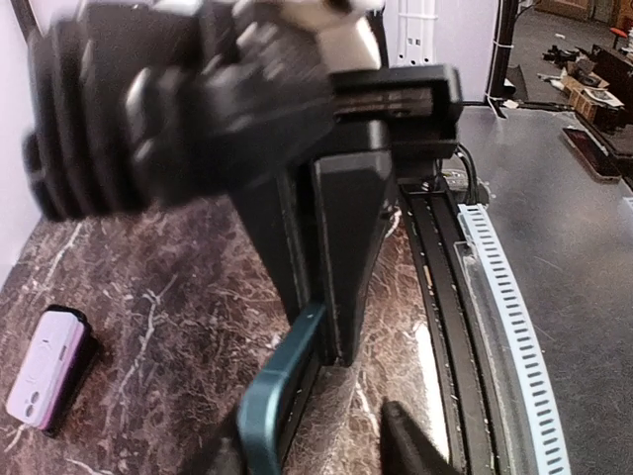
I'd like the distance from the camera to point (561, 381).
27.3cm
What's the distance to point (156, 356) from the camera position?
35.2cm
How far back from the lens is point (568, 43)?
343.7cm
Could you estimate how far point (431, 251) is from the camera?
41.4cm
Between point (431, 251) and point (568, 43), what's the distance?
562.5cm
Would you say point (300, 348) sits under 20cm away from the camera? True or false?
true
